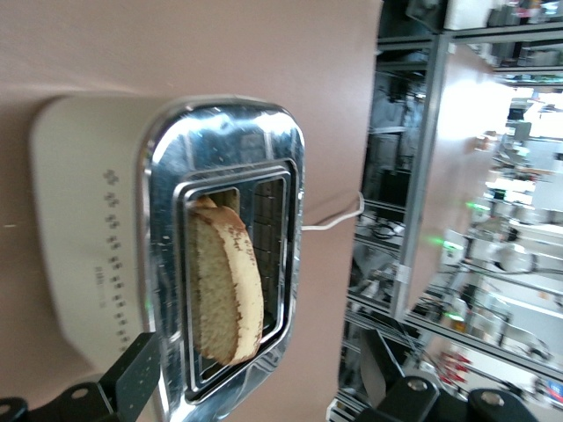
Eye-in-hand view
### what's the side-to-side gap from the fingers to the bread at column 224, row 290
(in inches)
Left 1.0 in

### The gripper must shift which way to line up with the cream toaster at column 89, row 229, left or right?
Left

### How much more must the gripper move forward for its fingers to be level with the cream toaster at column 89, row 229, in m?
0.059 m

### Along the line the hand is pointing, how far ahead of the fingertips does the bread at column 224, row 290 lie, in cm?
4.4 cm

